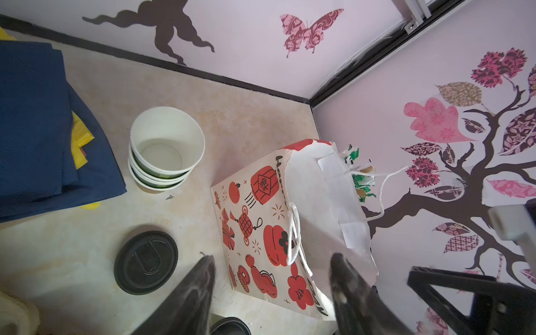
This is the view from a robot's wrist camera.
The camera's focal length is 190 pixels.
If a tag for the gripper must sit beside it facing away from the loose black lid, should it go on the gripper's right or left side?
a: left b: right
b: right
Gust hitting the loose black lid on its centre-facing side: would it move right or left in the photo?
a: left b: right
a: left
